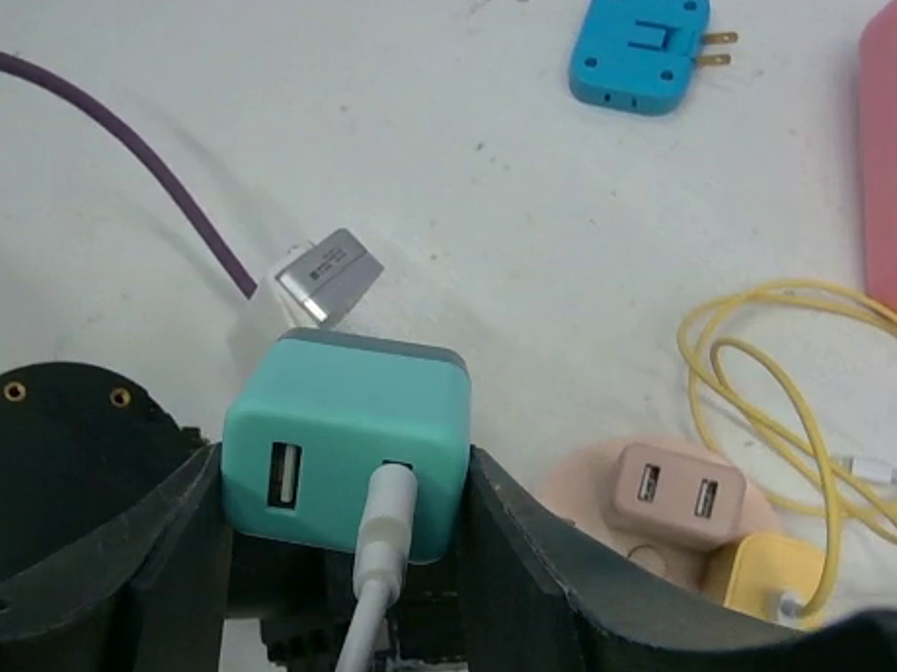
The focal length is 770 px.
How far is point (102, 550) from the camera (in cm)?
9.3
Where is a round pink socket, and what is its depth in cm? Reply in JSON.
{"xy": [589, 480], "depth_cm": 33.1}
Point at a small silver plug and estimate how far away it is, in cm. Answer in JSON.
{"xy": [324, 275], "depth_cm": 27.8}
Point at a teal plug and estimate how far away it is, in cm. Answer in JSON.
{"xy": [355, 411], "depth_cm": 12.1}
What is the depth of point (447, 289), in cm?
37.0
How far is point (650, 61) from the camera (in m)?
0.359
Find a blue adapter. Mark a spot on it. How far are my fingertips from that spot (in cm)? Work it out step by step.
Where the fingertips would meet: pixel (343, 466), depth ≈ 14.9 cm
Blue adapter: pixel (642, 43), depth ≈ 36.3 cm
Ahead = object depth − fingertip depth = 36.3 − 14.9 = 21.4 cm
Right of the fingertips ≈ 14.0 cm
Down from the fingertips ≈ -17.6 cm
Distance = √(ahead² + right² + down²) = √(21.4² + 14.0² + (-17.6)²) = 31.0 cm
